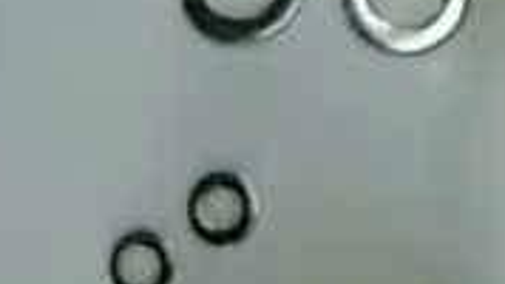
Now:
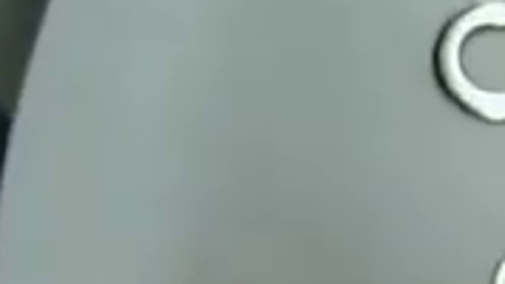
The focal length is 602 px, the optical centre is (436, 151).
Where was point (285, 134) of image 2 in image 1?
[53, 45]
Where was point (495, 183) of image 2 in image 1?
[212, 106]
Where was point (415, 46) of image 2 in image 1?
out of view
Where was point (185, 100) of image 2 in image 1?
out of view
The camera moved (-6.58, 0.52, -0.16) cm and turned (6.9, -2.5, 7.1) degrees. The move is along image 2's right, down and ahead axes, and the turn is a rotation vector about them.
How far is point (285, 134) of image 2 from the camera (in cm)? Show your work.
In image 1: (53, 45)
Lens distortion: too large to triangulate
Depth ~ 15.5 cm
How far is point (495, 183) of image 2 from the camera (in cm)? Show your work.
In image 1: (212, 106)
Lens distortion: too large to triangulate
Depth ~ 15.2 cm
